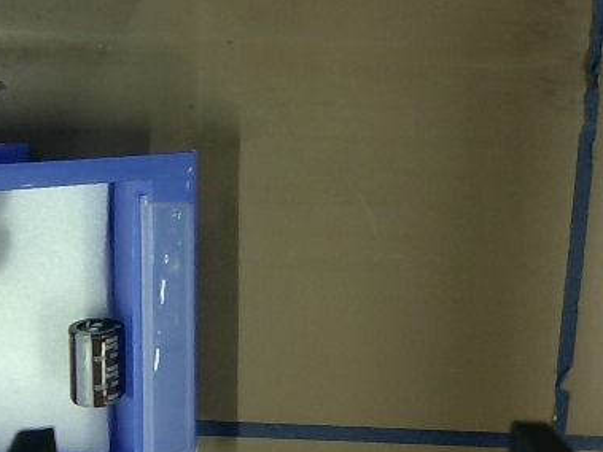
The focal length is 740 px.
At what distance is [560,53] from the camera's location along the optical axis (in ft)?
1.458

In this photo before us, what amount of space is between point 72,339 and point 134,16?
18.9cm

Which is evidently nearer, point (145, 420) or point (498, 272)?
point (145, 420)

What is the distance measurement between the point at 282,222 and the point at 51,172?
6.82 inches

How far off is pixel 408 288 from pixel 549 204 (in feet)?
0.324

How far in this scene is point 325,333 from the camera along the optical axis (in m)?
0.466

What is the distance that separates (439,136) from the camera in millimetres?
448

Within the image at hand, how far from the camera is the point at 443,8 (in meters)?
0.433

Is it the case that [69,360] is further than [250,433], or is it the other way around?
[250,433]

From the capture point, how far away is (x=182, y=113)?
432 mm

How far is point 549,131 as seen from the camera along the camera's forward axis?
1.486ft

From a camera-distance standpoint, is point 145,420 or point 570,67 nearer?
point 145,420

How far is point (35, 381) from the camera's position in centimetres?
43.1

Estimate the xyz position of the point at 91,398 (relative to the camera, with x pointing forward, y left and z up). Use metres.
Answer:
(0.402, 0.115, -0.095)

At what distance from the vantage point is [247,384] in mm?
468

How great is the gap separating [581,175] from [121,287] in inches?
11.06

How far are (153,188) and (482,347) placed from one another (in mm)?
236

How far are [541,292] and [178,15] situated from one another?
0.277 m

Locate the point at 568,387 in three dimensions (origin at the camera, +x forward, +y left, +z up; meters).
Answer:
(0.486, -0.165, -0.100)

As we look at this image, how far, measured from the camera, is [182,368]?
0.402 meters

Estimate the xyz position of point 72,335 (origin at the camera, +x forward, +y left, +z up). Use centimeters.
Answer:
(40.3, 12.7, -6.1)
